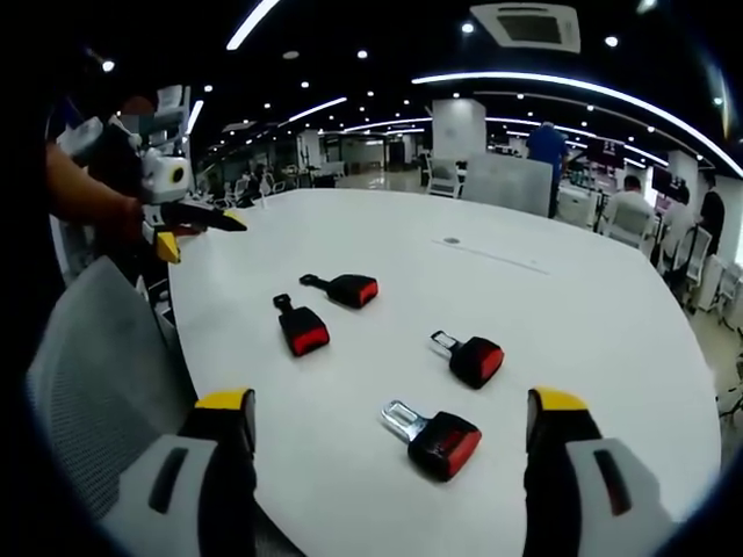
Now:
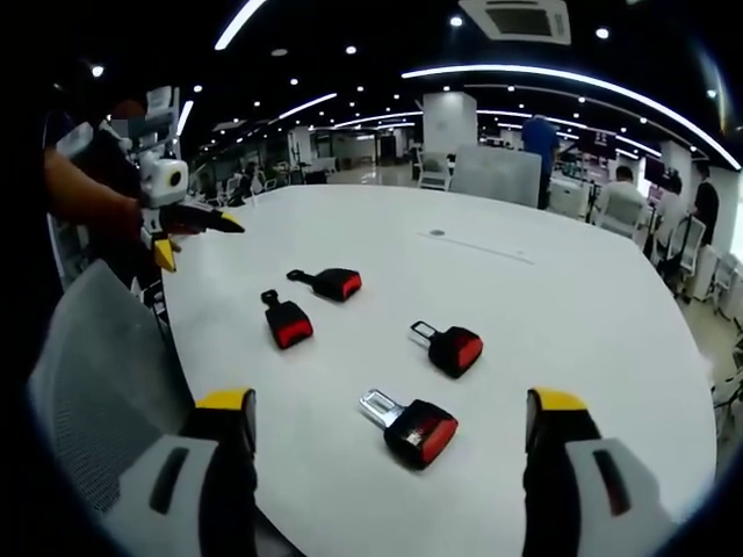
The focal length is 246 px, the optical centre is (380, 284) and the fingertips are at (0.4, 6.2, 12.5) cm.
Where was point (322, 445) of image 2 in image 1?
[341, 457]
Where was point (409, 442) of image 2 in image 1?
[435, 455]
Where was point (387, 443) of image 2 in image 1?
[410, 457]
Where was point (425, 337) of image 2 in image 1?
[445, 347]
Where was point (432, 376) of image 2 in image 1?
[453, 387]
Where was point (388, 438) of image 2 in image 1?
[412, 451]
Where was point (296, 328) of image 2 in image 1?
[312, 336]
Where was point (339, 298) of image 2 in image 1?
[355, 305]
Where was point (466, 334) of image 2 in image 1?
[487, 345]
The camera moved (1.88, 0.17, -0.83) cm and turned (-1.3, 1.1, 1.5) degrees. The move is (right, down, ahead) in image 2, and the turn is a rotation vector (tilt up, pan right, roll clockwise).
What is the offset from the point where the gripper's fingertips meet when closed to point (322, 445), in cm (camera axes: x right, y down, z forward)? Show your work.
Same point in image 1: (341, 457)
Lens distortion: too large to triangulate
Depth ≈ 18.1 cm
Right of the camera ≈ -5.2 cm
Down from the camera ≈ 14.3 cm
Offset = (right, down, depth) - fingertips = (-5.2, 14.3, 18.1) - (0.4, 6.2, 12.5) = (-5.6, 8.1, 5.6) cm
Between the fingers? no
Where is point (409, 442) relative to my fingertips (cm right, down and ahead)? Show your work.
Same point in image 1: (435, 455)
Lens distortion: too large to triangulate
Depth ≈ 15.6 cm
Right of the camera ≈ 2.2 cm
Down from the camera ≈ 11.8 cm
Offset = (right, down, depth) - fingertips = (2.2, 11.8, 15.6) - (0.4, 6.2, 12.5) = (1.8, 5.6, 3.1) cm
Between the fingers? no
